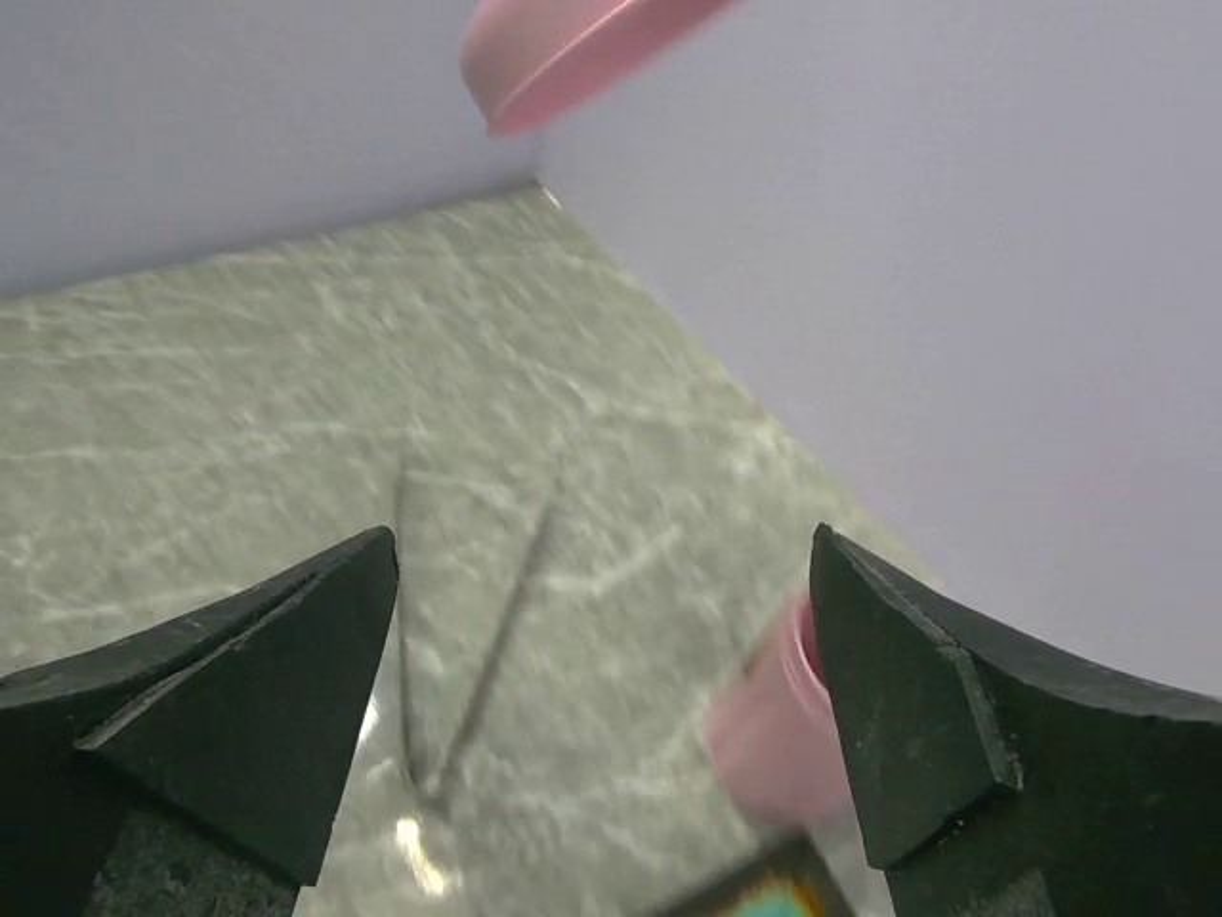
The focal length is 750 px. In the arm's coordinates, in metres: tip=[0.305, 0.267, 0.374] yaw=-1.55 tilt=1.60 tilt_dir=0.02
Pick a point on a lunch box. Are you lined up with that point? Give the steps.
Lunch box: pixel (779, 717)
Going straight down, the gripper lands at: (480, 911)
Offset right in the image ≈ 0.148 m
Offset up in the image ≈ 0.083 m
Image right, in the arm's axes = (cos(yaw), sin(yaw)) = (cos(-1.55), sin(-1.55)) = (0.021, -1.000)
Image up, in the arm's axes = (-sin(yaw), cos(yaw)) = (1.000, 0.021)
Move = offset right · image right + offset up · image up = 0.148 · (0.021, -1.000) + 0.083 · (1.000, 0.021) = (0.086, -0.146) m
Target = tip + move = (0.305, 0.267) + (0.086, -0.146) = (0.391, 0.121) m
Length of the move = √(0.086² + (-0.146)²) = 0.169 m
Lined up (within 0.02 m)? 0.169 ≥ 0.02, so no
